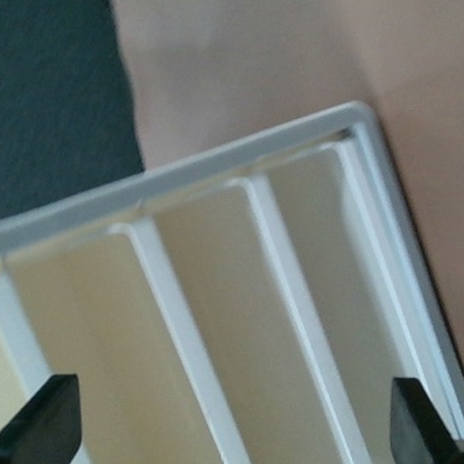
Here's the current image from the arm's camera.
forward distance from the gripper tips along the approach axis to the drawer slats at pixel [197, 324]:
108mm
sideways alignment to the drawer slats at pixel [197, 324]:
27mm left
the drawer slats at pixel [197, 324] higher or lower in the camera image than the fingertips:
higher
